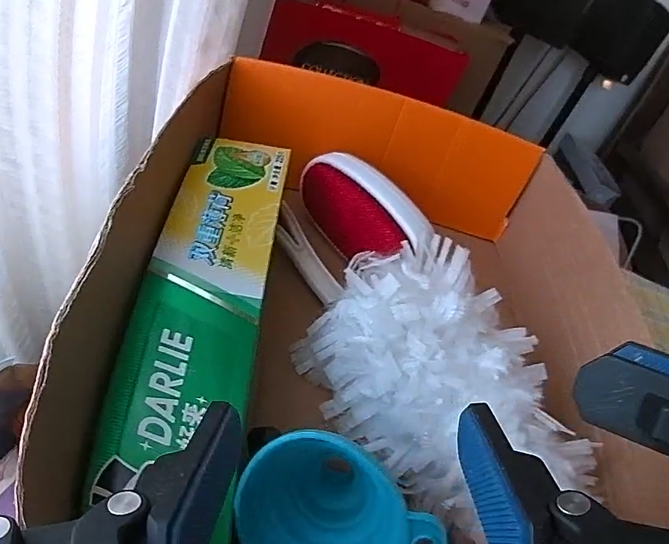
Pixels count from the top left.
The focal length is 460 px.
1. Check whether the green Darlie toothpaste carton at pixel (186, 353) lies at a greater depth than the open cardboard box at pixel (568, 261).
nope
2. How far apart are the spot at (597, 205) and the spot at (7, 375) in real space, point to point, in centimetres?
About 105.3 cm.
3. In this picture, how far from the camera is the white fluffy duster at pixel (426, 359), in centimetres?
Estimated at 18.9 cm.
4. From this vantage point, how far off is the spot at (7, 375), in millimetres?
356 mm from the camera.
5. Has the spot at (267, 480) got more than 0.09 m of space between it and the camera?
yep
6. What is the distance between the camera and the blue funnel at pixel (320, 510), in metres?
Close to 0.174 m.
